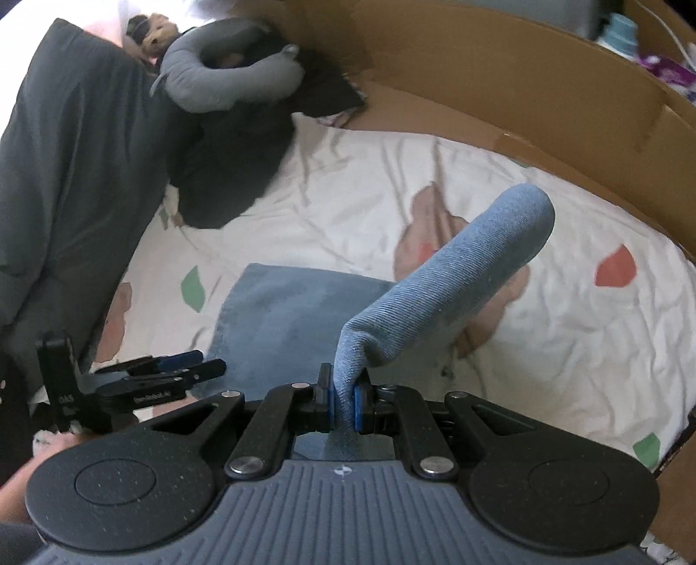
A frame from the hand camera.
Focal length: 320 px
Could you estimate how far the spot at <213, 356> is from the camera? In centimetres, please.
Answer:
about 39.3 cm
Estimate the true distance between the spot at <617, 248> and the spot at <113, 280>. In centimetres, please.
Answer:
about 91.1 cm
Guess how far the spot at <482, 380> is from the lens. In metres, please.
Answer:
about 0.338 m
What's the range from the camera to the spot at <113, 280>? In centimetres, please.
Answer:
about 56.5 cm
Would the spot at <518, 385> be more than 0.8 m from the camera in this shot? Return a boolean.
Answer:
false
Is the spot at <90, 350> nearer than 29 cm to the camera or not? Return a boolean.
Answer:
false
